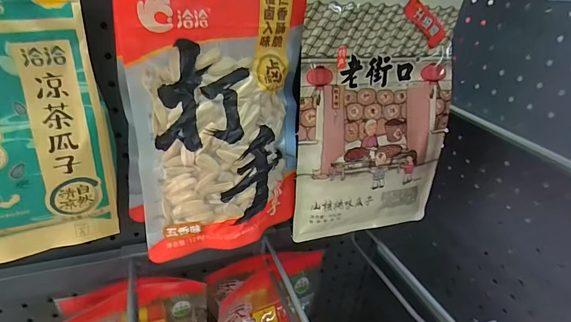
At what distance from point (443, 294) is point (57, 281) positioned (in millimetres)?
529

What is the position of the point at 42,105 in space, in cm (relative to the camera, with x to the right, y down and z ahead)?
(-17.5, -4.0, 24.7)

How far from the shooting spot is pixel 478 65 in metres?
0.474

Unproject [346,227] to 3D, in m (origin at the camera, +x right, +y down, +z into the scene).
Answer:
(0.066, 0.072, 0.399)

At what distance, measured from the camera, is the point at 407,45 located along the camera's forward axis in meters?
0.351

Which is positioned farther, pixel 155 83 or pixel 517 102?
pixel 517 102

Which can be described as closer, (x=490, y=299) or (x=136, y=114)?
(x=136, y=114)

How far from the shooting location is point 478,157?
1.643 feet

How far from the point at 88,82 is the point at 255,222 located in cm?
17.9

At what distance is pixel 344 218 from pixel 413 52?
0.588ft

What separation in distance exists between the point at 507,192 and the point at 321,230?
252mm

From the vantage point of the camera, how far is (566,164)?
1.305 ft

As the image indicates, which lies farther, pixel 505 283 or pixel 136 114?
pixel 505 283

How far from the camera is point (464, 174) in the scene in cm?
51.8

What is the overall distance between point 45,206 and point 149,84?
0.130m

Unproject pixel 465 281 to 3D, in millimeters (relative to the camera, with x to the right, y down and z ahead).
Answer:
(255, 171, 538)

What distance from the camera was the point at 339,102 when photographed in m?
0.340

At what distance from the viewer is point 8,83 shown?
0.235m

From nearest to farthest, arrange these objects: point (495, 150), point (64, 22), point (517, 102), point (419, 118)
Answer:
1. point (64, 22)
2. point (419, 118)
3. point (517, 102)
4. point (495, 150)

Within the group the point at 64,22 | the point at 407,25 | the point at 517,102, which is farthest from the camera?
the point at 517,102

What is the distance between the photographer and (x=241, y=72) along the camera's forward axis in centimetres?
28.9

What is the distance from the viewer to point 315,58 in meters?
0.317

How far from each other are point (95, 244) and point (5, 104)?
189 millimetres
